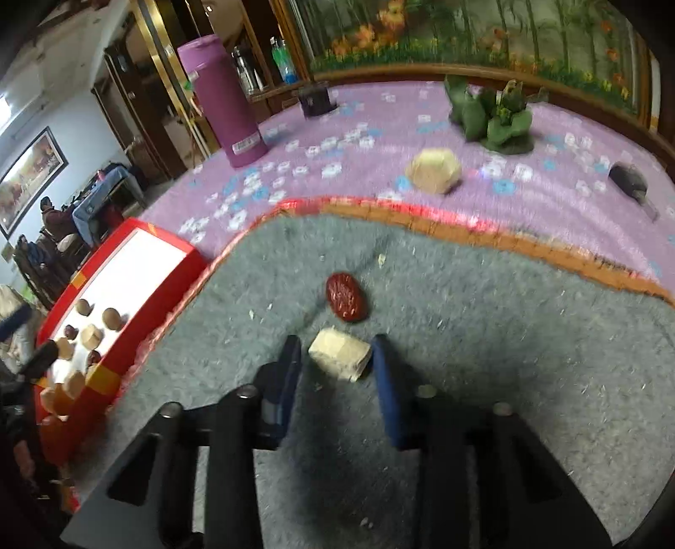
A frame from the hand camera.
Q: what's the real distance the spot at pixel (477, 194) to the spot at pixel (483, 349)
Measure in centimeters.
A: 13.5 cm.
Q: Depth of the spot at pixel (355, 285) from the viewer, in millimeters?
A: 135 mm.
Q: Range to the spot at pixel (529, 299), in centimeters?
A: 11.5 cm.
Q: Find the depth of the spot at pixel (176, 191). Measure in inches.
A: 14.7 in.
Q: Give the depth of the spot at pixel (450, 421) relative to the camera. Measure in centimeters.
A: 6.1 cm.
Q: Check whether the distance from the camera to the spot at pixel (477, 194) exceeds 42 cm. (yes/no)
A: No.
